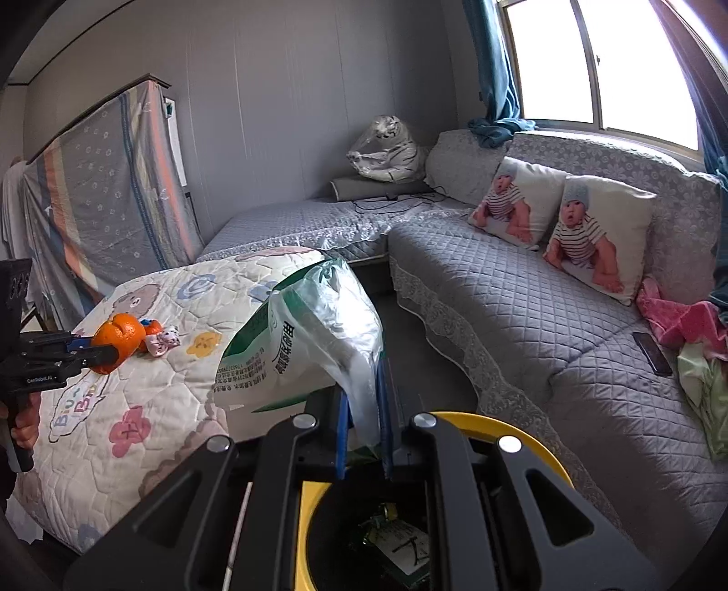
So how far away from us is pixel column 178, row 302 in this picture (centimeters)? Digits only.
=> 51.3
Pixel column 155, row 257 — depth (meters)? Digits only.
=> 1.437
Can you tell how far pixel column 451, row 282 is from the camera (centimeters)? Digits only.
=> 76.2
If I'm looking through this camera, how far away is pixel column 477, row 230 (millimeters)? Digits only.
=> 1097
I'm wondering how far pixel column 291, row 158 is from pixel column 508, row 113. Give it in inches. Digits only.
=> 61.4
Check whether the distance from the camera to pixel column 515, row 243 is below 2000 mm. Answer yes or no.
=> Yes
